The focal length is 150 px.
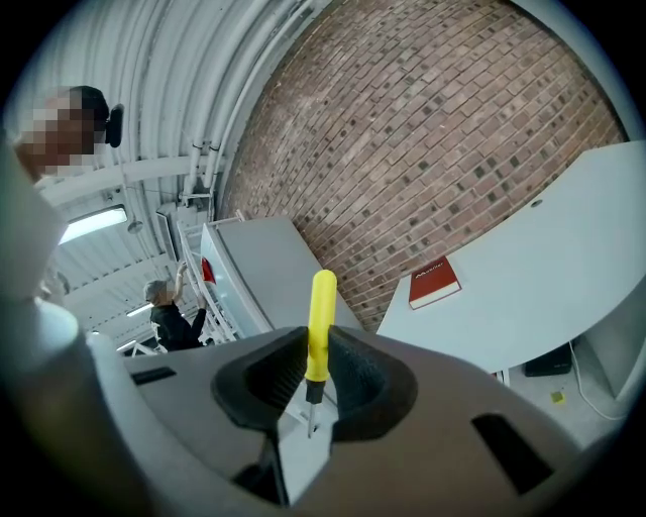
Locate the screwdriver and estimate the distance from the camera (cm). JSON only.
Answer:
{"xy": [321, 312], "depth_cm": 11.2}

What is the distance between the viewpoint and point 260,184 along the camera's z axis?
4.049 feet

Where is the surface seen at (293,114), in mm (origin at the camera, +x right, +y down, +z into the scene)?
(-193, -978, 831)

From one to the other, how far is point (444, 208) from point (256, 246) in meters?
0.935

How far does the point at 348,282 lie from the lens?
3.298 feet

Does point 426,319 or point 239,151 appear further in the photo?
point 239,151

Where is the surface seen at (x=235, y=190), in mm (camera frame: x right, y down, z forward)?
(-968, -739, 1529)

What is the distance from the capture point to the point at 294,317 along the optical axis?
2.326 ft

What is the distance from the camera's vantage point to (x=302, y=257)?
0.944 m

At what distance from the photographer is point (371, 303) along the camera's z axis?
946 mm

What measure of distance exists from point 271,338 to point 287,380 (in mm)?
31

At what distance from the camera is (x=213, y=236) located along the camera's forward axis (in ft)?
2.079

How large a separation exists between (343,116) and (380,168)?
37.3cm

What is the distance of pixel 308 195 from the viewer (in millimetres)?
981

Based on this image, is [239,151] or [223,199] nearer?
[239,151]

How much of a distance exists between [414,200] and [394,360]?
30.15 inches

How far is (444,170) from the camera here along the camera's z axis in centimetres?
50.9

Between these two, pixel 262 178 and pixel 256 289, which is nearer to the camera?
pixel 256 289
